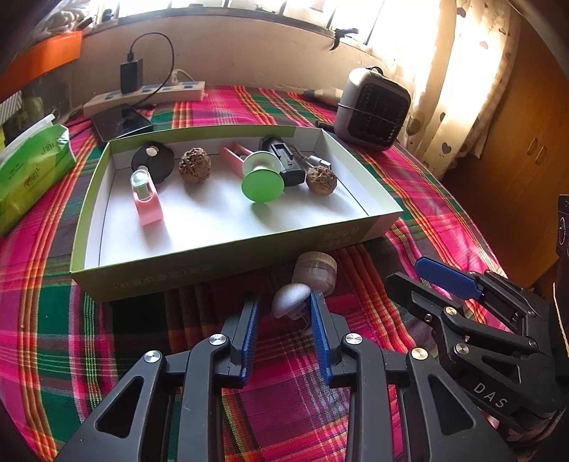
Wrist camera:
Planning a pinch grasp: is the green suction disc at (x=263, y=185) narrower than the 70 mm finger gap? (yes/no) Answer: Yes.
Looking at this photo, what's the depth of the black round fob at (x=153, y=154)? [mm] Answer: 154 mm.
